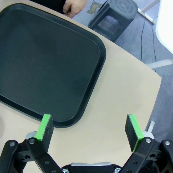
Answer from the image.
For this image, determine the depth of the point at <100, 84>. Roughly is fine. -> It's about 36 cm away.
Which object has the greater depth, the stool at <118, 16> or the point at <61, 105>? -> The farther one is the stool at <118, 16>.
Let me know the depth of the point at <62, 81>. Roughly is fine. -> Roughly 33 cm.
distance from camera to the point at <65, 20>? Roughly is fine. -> Its depth is about 33 cm.
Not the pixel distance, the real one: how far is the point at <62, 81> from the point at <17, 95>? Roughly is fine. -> Best guess: 12 cm.
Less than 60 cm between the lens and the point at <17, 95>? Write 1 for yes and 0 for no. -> 1
